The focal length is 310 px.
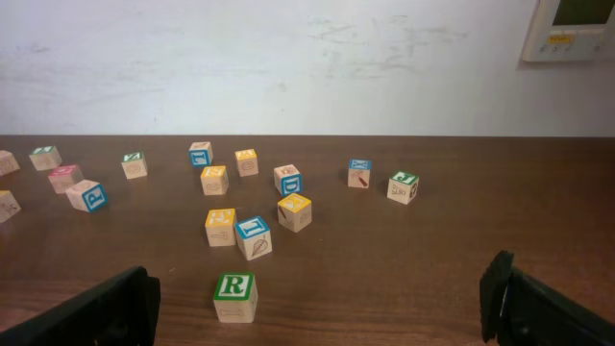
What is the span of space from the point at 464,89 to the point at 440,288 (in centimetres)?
41.5

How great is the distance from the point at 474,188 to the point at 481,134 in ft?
0.72

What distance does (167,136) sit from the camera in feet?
2.11

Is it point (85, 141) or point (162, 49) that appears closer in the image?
point (162, 49)

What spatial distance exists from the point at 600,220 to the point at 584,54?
31.9 cm

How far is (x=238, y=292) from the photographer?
0.26 meters

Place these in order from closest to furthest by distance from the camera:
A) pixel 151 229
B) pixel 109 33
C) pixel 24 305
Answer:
pixel 24 305 → pixel 151 229 → pixel 109 33

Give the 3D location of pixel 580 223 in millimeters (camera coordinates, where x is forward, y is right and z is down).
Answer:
(378, 338, 63)

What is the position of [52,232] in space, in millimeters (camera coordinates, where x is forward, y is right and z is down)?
(385, -315, 75)

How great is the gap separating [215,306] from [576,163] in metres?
0.59

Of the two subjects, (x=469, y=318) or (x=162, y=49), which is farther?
(x=162, y=49)

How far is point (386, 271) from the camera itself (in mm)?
319

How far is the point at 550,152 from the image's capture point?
0.55 m

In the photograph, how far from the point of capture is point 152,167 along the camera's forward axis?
526mm

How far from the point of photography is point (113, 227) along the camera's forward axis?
0.39 metres

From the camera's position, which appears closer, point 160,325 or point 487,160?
point 160,325

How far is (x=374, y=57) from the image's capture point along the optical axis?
554 millimetres

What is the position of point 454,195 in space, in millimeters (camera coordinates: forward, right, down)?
(435, 209, 33)

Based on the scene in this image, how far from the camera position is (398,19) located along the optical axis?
1.713ft

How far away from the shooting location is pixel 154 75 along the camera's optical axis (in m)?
0.59

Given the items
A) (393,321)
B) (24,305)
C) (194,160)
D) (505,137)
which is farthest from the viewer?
(505,137)

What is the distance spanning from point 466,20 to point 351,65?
0.662ft

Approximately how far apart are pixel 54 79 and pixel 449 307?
0.77 meters
